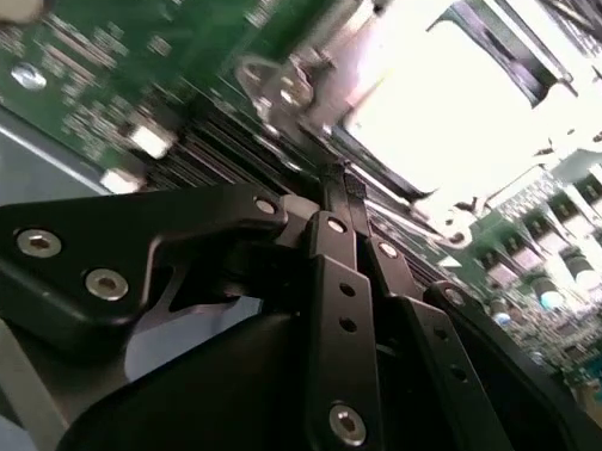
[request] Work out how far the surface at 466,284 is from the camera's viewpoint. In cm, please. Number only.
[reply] 18.9
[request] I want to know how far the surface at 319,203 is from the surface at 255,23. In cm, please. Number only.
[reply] 5.4
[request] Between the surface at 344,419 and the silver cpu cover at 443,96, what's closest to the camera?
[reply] surface at 344,419
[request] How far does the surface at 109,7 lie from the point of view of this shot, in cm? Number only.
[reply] 13.0
